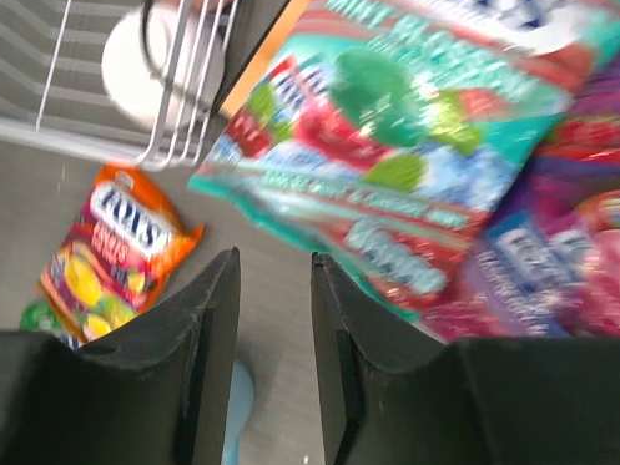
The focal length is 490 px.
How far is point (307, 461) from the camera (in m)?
0.40
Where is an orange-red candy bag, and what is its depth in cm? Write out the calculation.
Pixel: (125, 242)
Edge pixels: (64, 323), (160, 191)
Span in pixels = √((160 - 64)² + (323 - 191)²) = 163 px
True span ≈ 15.3 cm
Distance = focal length × true span / span in pixels = 490 × 15.3 / 163 = 46.0 cm
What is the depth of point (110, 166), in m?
0.47
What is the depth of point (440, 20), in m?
0.20
